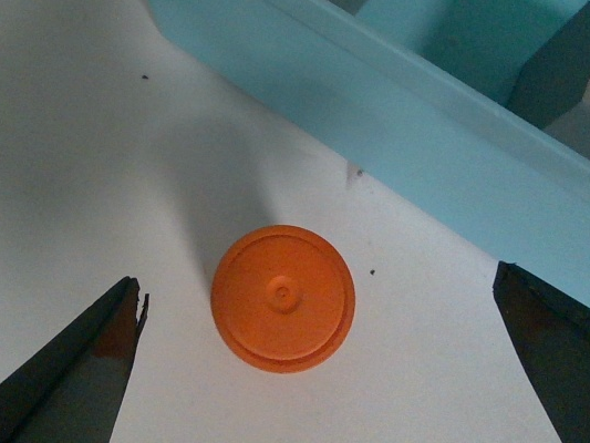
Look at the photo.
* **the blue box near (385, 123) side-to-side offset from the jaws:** 4.5 cm right.
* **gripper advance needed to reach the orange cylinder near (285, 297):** 2.6 cm.
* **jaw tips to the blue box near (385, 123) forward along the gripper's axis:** 10.4 cm.
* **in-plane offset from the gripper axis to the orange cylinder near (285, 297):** 0.1 cm left; 3.1 cm down.
